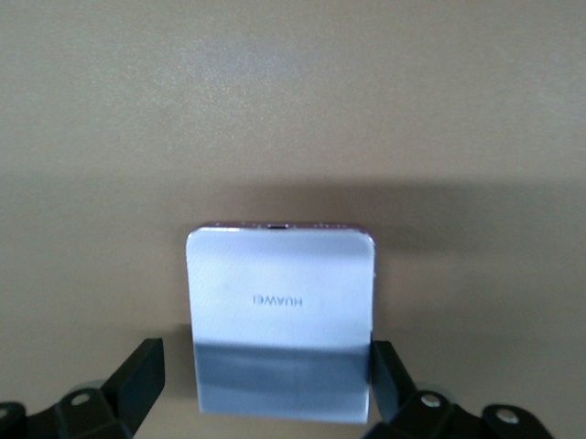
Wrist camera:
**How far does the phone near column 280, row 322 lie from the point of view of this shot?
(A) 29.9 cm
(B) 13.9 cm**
(B) 13.9 cm

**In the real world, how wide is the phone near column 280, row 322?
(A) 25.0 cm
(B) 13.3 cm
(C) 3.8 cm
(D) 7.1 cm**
(D) 7.1 cm

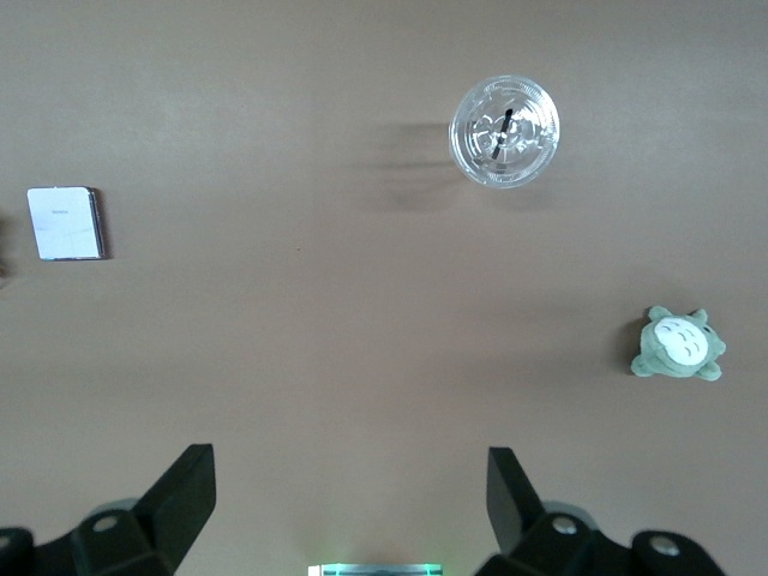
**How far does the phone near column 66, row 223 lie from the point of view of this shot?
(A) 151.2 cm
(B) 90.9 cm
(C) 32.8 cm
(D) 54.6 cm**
(D) 54.6 cm

